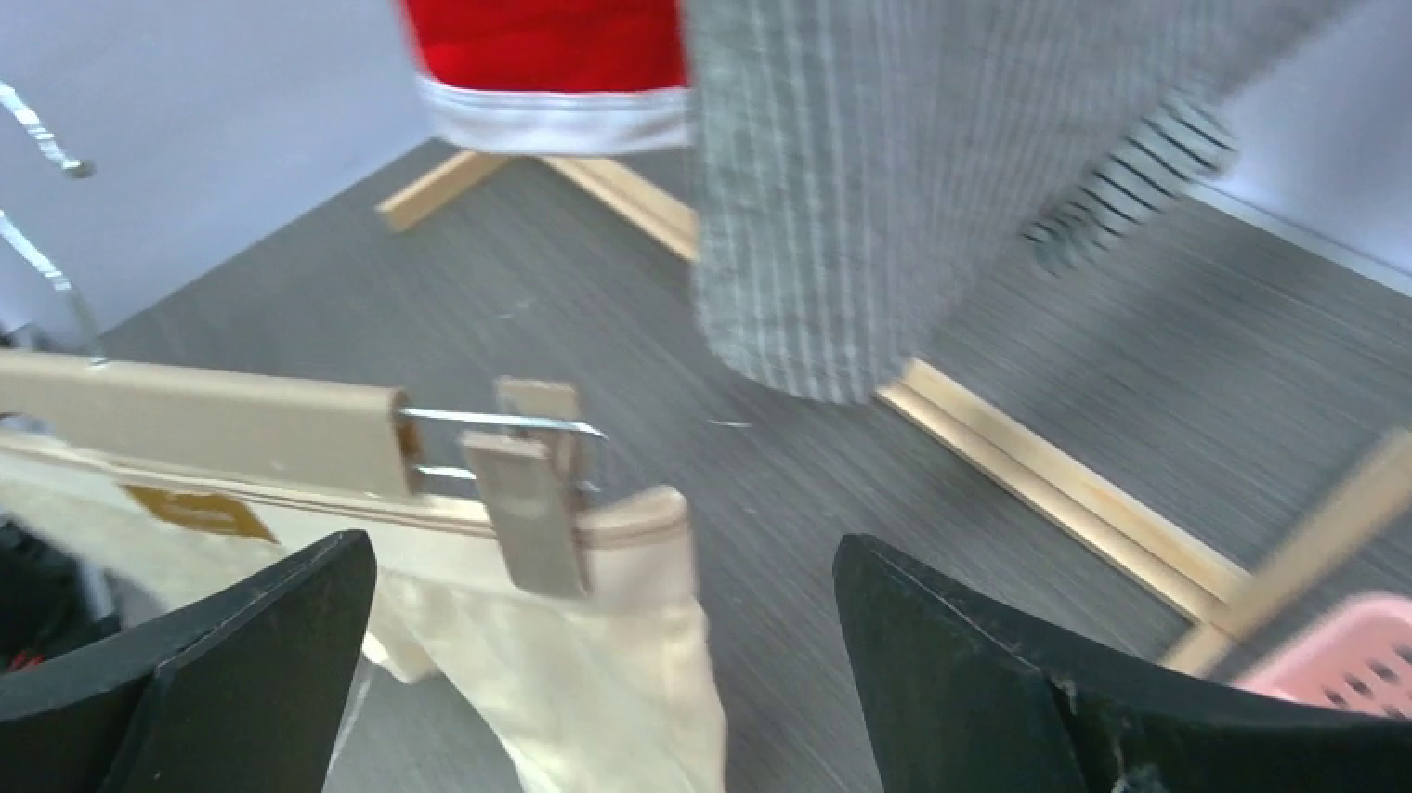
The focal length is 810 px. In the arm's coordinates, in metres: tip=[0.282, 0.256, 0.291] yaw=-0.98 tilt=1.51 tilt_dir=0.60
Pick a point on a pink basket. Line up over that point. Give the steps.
Pink basket: at (1344, 669)
Spot straight below the gripper: (679, 747)
Offset right in the picture ≈ 0.253 m
Offset up in the picture ≈ 0.042 m
Picture right, in the arm's axes = (cos(yaw), sin(yaw)) = (cos(-0.98), sin(-0.98)) = (0.557, -0.830)
Picture up, in the arm's axes = (-sin(yaw), cos(yaw)) = (0.830, 0.557)
Move = offset right × picture right + offset up × picture up = 0.253 × (0.557, -0.830) + 0.042 × (0.830, 0.557) = (0.176, -0.187) m
New position = tip + move = (0.282, 0.256) + (0.176, -0.187) = (0.458, 0.069) m
Length of the move = √(0.176² + (-0.187)²) = 0.257 m
Lined up already (within 0.02 m)? 0.257 ≥ 0.02, so no
